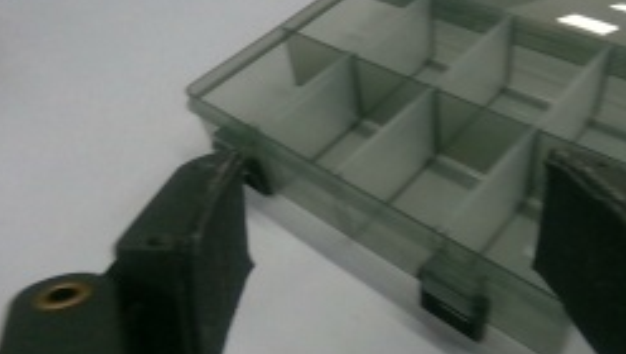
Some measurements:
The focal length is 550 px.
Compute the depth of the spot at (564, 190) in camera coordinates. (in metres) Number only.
0.094
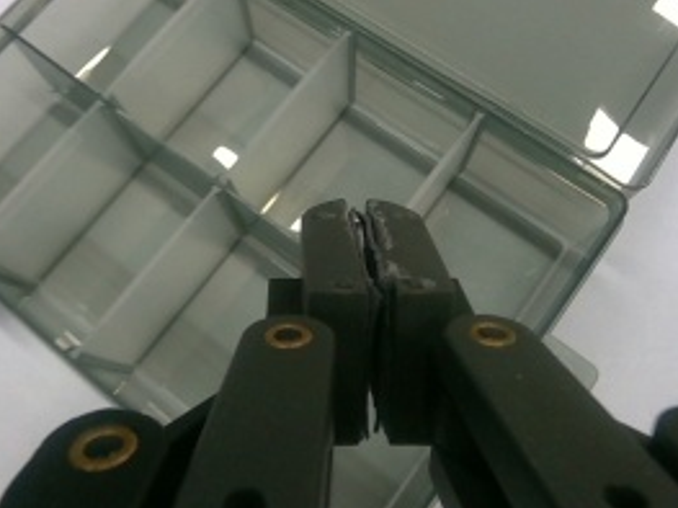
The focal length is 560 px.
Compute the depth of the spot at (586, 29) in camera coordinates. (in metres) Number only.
0.219
